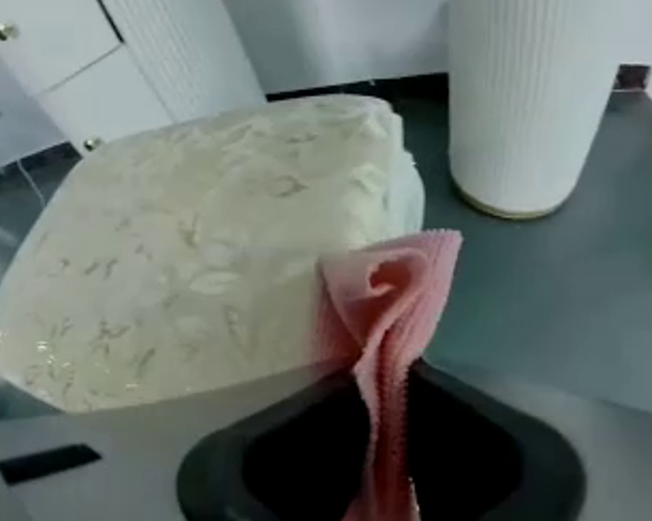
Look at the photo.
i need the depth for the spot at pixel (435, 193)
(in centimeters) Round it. 65cm
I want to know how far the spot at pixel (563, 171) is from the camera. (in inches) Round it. 17in
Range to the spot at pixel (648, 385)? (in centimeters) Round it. 36cm
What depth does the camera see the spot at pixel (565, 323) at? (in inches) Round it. 18in
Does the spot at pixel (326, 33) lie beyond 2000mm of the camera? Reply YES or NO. NO
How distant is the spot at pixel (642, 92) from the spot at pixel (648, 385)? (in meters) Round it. 0.85m
